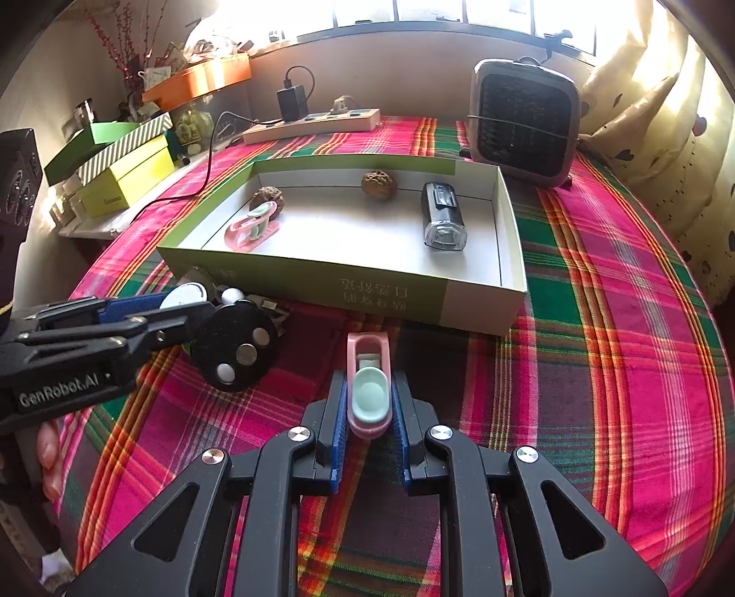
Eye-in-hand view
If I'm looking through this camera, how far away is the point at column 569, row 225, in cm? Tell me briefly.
Around 19.7 cm.
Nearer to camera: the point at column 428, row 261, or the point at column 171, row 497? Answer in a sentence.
The point at column 171, row 497 is nearer.
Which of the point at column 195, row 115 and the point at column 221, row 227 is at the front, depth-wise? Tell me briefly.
The point at column 221, row 227.
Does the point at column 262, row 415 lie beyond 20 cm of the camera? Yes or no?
No.
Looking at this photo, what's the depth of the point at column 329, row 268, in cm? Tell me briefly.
13.0 cm.
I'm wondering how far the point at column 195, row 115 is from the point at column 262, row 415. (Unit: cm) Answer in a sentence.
That's roughly 66.7 cm.
